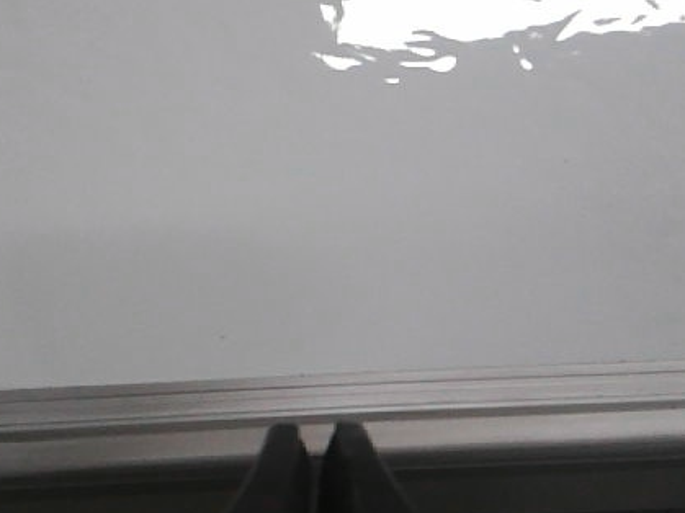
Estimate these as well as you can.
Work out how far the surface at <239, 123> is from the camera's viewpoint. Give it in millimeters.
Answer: Approx. 191 mm.
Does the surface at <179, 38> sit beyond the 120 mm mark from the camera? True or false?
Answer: True.
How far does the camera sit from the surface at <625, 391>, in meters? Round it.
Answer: Approx. 0.18 m.
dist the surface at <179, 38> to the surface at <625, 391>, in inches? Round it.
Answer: Approx. 5 in.
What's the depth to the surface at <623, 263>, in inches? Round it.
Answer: Approx. 7 in.
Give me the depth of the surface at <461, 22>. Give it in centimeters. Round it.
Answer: Approx. 20 cm.
